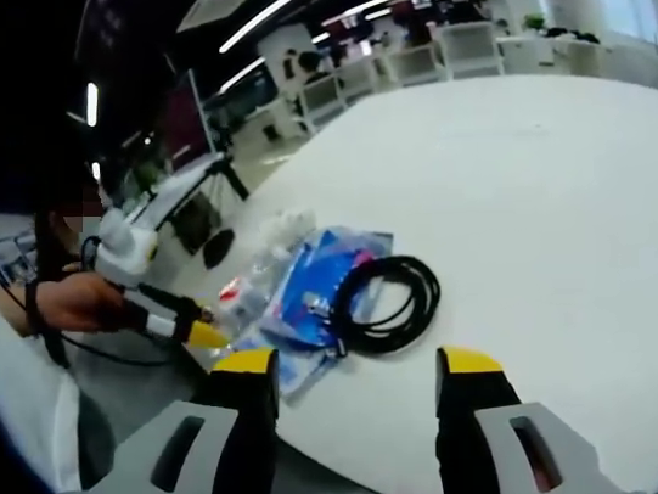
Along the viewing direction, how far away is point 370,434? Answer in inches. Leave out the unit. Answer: 6.7
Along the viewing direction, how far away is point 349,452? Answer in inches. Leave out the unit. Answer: 6.5
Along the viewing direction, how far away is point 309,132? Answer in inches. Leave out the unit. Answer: 92.2
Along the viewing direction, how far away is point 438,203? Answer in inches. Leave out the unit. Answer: 13.2
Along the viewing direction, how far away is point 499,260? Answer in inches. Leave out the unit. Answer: 9.0
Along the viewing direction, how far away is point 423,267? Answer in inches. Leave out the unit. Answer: 9.6
